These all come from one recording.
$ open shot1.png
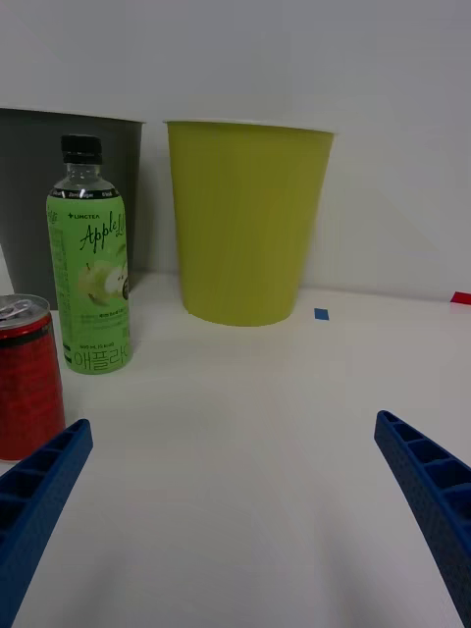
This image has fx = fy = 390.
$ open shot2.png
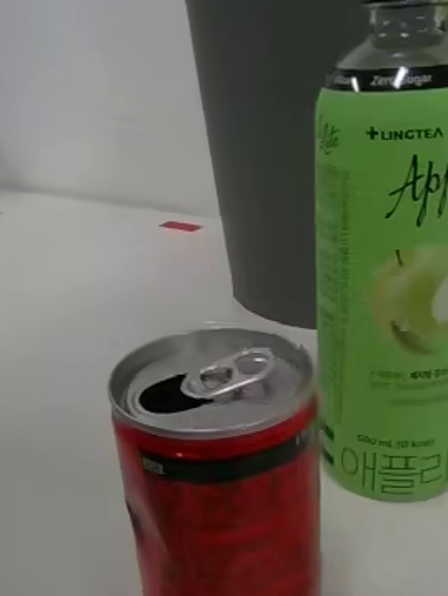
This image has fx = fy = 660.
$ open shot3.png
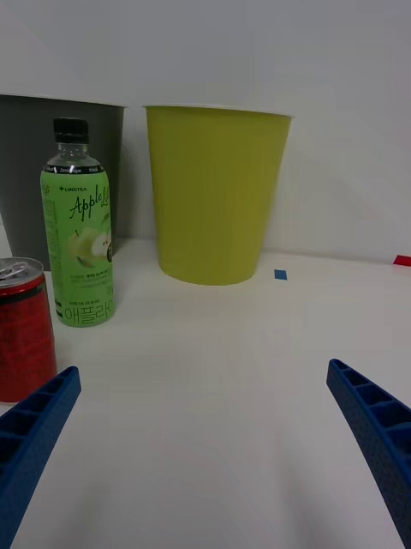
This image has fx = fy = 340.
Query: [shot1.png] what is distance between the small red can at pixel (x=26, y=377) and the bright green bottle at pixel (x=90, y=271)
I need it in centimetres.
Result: about 11.3 centimeters
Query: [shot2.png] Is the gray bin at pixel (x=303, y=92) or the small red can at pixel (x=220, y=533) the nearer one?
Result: the small red can
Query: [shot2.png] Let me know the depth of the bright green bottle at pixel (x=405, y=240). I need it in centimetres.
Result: about 21.9 centimeters
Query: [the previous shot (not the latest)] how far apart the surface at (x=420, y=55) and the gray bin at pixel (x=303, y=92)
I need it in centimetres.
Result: about 14.5 centimeters
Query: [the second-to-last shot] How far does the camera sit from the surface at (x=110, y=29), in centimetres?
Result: about 67.1 centimeters
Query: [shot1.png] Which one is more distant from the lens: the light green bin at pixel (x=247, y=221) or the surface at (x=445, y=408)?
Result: the light green bin at pixel (x=247, y=221)
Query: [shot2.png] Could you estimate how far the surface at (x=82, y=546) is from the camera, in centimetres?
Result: about 25.7 centimeters
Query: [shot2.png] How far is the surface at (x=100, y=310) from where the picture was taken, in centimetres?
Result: about 47.4 centimeters
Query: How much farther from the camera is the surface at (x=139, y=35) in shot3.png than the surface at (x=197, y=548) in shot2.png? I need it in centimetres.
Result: 35.5 centimeters
